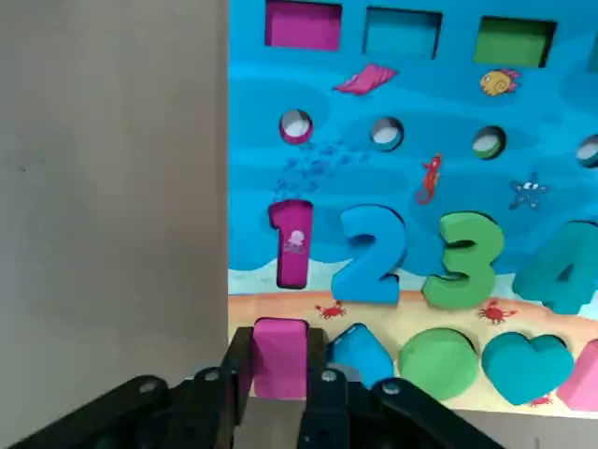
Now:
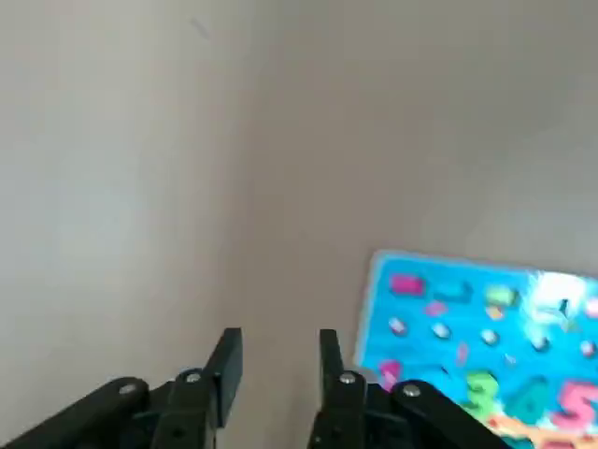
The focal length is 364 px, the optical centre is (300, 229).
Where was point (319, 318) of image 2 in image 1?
[136, 79]
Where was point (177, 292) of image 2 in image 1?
out of view
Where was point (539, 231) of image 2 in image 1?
out of view
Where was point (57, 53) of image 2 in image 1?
out of view
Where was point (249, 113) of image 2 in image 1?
out of view
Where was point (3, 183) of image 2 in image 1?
out of view
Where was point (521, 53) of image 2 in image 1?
out of view
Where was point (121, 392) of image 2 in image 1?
on the gripper
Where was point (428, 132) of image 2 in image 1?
out of view
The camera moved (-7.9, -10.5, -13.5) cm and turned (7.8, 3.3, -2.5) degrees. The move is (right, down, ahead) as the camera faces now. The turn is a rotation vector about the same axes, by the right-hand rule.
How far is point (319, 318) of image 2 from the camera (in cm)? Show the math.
Same point in image 1: (136, 79)
Lens distortion: small
Without the rotation = (136, 79) rotated by (-7.8, -3.3, 2.5) degrees = (124, 124)
Shift in x = 124 - 319 = -195 px
Pixels from centre = 124 - 300 = -176 px
Depth = (focal length * move right - pixels from centre * move ahead) / shift = (364 * (-7.9) - (-176) * (-13.5)) / (-195) = (-2875.6 - 2376) / (-195) = -5251.6 / (-195) = 26.9 cm
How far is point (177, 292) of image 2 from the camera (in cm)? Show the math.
Same point in image 1: out of view, so can't triangulate
Depth ~ 26.0 cm
